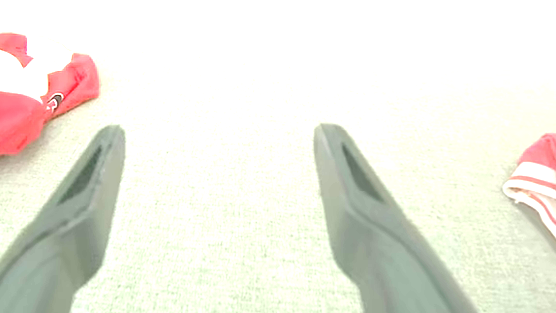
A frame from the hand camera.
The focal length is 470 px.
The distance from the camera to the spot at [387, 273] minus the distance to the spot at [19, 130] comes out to -150 mm.
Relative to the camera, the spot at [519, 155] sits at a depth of 306 mm.
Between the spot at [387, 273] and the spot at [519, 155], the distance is 263 mm.
